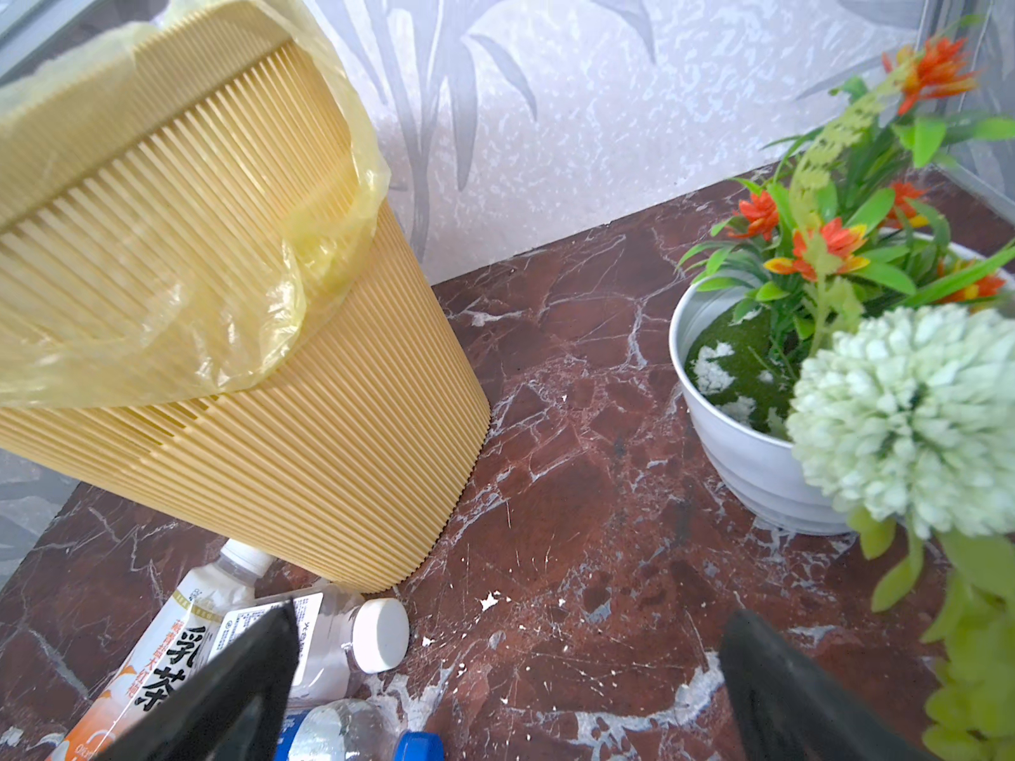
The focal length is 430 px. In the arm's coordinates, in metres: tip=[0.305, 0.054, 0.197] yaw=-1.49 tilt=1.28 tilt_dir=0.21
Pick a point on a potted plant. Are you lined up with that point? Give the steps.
Potted plant: at (889, 403)
Spot straight below the gripper: (644, 744)
Error right in the image ≈ 0.103 m
Error up in the image ≈ 0.046 m
Image right, in the arm's axes = (cos(yaw), sin(yaw)) = (cos(-1.49), sin(-1.49)) = (0.081, -0.997)
Image up, in the arm's axes = (-sin(yaw), cos(yaw)) = (0.997, 0.081)
Move = error right · image right + error up · image up = 0.103 · (0.081, -0.997) + 0.046 · (0.997, 0.081) = (0.054, -0.099) m
Target = tip + move = (0.305, 0.054) + (0.054, -0.099) = (0.359, -0.045) m
Length of the move = √(0.054² + (-0.099)²) = 0.113 m
Lined up (within 0.02 m)? 0.113 ≥ 0.02, so no
